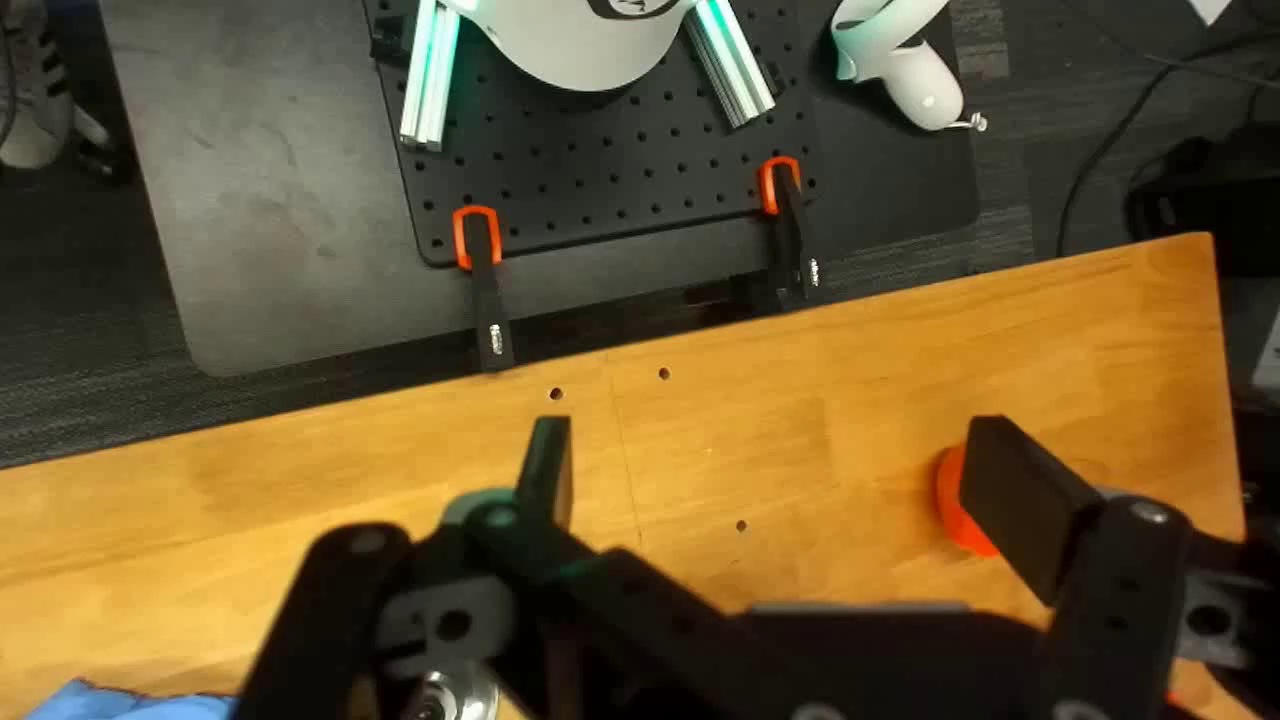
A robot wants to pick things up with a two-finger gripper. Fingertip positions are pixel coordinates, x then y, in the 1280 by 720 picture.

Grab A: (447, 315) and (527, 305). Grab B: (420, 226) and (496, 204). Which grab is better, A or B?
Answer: A

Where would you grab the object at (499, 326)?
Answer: [[452, 295], [510, 282]]

